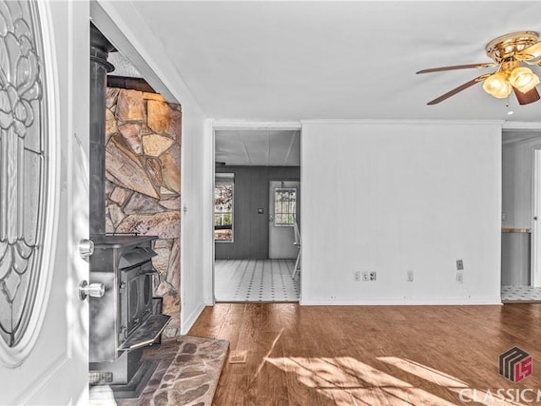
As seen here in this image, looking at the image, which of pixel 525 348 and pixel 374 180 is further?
pixel 374 180

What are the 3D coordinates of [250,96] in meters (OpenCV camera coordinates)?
(-0.20, -1.08, 4.01)

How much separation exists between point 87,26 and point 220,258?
8.38 meters

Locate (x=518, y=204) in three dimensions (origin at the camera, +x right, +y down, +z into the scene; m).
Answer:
(4.00, 0.03, 6.33)

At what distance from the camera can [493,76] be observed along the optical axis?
2.58m

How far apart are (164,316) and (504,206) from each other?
5.92m

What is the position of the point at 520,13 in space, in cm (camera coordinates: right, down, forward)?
(144, -109, 225)

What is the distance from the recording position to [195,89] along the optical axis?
382cm

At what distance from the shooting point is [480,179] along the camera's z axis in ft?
16.5

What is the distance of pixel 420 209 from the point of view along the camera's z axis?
16.4 feet

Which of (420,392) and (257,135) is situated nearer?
(420,392)

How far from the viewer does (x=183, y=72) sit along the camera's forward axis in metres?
3.33

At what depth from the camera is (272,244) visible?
953 cm

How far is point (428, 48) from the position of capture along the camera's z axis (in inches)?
109

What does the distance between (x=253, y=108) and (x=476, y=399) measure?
3.42 m

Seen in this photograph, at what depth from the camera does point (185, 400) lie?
7.80 ft

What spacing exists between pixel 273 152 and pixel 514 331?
195 inches

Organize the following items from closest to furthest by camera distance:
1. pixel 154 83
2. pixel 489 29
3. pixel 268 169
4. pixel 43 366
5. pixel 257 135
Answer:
pixel 43 366 → pixel 489 29 → pixel 154 83 → pixel 257 135 → pixel 268 169

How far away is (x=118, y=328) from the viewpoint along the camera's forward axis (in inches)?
87.2

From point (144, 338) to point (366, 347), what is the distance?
1.93 m

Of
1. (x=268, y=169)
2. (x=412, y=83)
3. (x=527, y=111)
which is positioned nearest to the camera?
(x=412, y=83)

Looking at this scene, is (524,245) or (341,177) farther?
(524,245)

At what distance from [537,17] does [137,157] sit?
296cm
